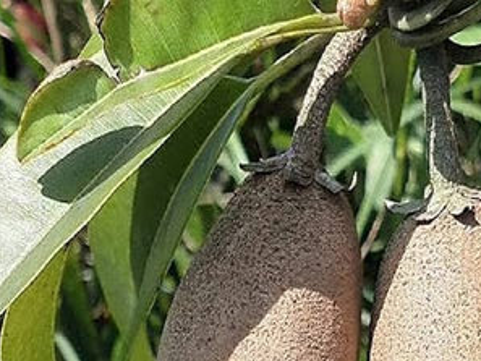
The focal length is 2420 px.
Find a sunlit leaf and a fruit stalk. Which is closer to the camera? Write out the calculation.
Sunlit leaf: pixel (36, 353), depth: about 43.9 cm
Fruit stalk: pixel (321, 104), depth: about 39.2 cm
Compare the depths: 39.2 < 43.9
Answer: fruit stalk
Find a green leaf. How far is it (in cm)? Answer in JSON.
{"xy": [188, 190], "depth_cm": 40.2}
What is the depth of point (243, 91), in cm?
41.5
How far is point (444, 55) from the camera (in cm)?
39.4
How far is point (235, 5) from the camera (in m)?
0.400
